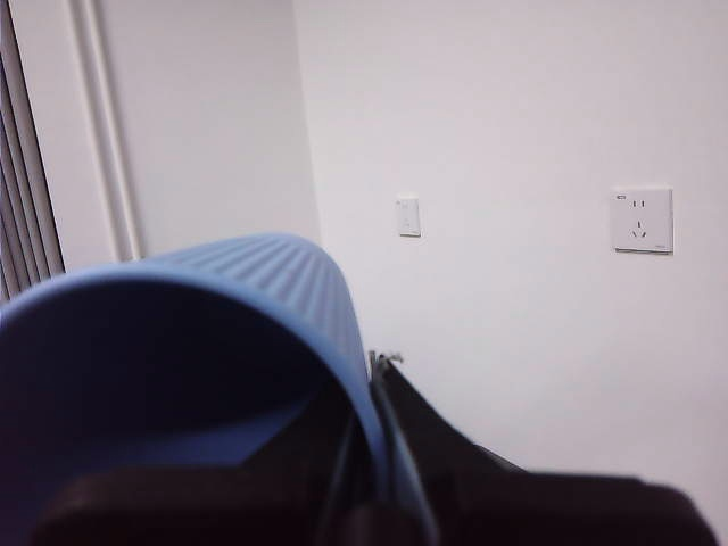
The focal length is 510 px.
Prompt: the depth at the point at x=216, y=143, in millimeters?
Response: about 1250 millimeters

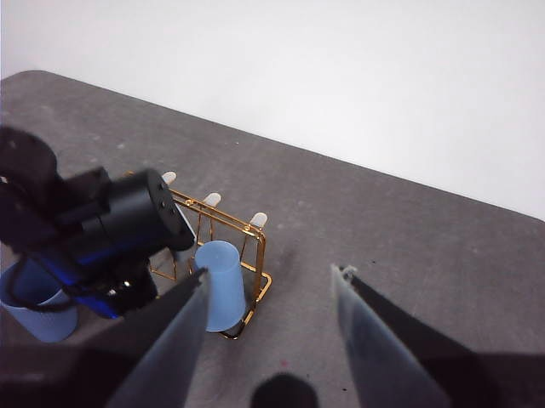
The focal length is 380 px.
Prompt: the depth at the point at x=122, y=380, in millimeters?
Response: about 67 millimeters

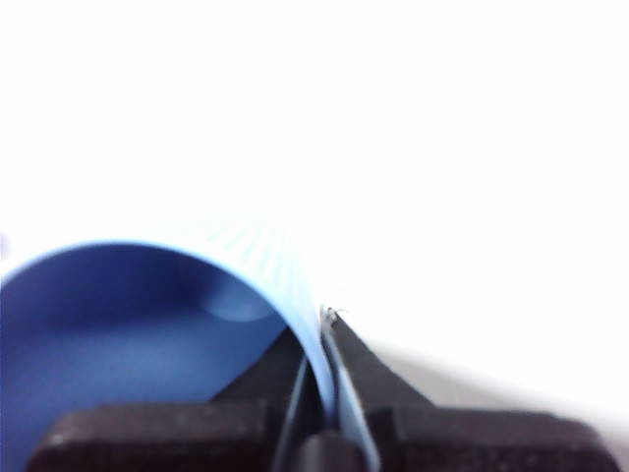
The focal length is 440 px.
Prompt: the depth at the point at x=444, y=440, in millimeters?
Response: about 54 millimeters

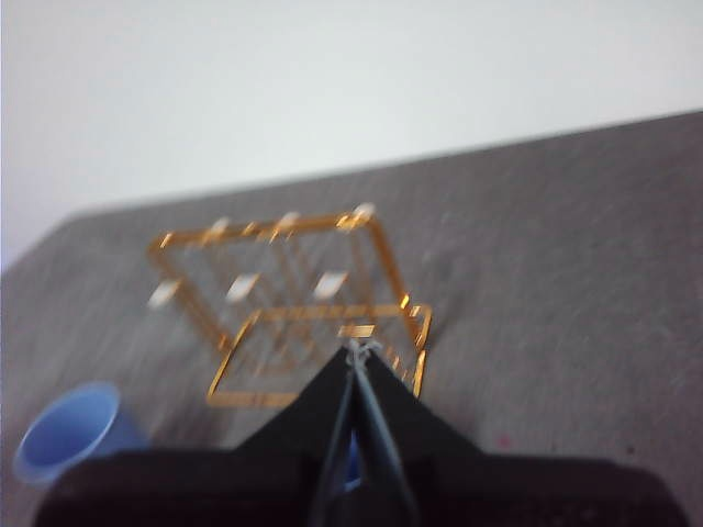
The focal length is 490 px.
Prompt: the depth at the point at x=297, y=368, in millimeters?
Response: about 517 millimeters

